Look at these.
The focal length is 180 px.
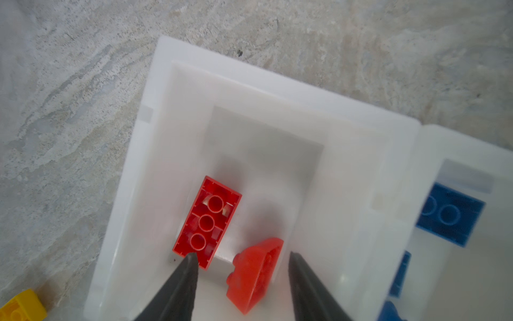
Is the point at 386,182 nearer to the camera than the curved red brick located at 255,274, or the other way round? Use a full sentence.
Comparing the curved red brick located at 255,274 and the point at 386,182, the smaller distance from the camera belongs to the point at 386,182.
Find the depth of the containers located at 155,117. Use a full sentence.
By my estimate, the containers located at 155,117 are 86 mm from the camera.
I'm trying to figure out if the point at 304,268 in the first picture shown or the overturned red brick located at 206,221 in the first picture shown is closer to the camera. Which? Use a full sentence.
In the depth comparison of the point at 304,268 in the first picture shown and the overturned red brick located at 206,221 in the first picture shown, the closer one is the point at 304,268 in the first picture shown.
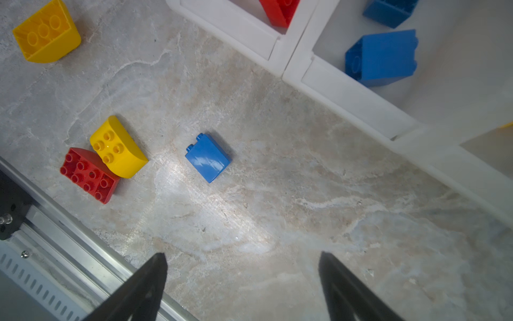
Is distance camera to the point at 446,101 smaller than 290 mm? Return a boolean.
true
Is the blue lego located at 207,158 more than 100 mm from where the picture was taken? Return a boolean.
true
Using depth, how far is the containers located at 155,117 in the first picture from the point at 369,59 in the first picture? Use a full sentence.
The distance separating the containers located at 155,117 in the first picture and the point at 369,59 in the first picture is roughly 167 mm.
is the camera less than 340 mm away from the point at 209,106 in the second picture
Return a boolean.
true
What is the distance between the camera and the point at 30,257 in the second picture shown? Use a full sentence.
The point at 30,257 in the second picture shown is at a depth of 245 mm.
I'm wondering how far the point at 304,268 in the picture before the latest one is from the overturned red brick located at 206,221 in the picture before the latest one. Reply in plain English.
Straight-line distance, the overturned red brick located at 206,221 in the picture before the latest one to the point at 304,268 in the picture before the latest one: 86 mm.
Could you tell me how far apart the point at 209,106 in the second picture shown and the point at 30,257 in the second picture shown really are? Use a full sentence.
The Euclidean distance from the point at 209,106 in the second picture shown to the point at 30,257 in the second picture shown measures 315 mm.
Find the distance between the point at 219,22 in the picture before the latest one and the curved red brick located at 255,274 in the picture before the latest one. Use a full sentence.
The Euclidean distance from the point at 219,22 in the picture before the latest one to the curved red brick located at 255,274 in the picture before the latest one measures 193 mm.
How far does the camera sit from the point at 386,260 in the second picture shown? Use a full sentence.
The camera's distance to the point at 386,260 in the second picture shown comes out to 194 mm.
